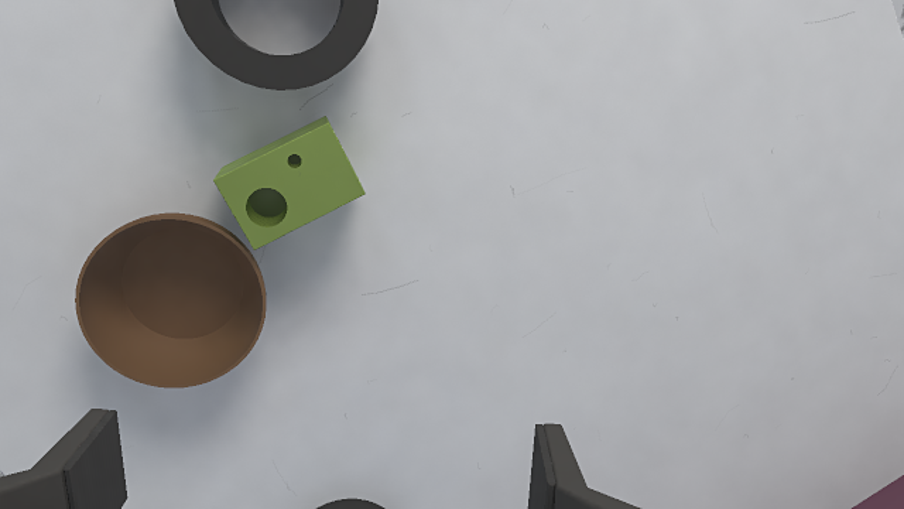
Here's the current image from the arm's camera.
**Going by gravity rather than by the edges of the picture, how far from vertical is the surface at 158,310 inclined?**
approx. 90 deg

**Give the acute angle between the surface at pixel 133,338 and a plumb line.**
approx. 28 deg

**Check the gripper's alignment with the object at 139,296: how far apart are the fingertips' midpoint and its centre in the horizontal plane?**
approx. 10 cm

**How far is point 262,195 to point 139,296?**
approx. 11 cm

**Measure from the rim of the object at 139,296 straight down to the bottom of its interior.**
approx. 4 cm

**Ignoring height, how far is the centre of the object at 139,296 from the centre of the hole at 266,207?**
approx. 9 cm

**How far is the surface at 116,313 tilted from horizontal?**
approx. 59 deg

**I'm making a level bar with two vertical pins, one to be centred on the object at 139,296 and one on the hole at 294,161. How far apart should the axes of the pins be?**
approx. 12 cm

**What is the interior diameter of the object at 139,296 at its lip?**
approx. 11 cm

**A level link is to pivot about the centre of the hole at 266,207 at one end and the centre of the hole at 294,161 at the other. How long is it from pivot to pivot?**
approx. 3 cm

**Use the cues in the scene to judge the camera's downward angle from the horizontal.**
approx. 72 deg

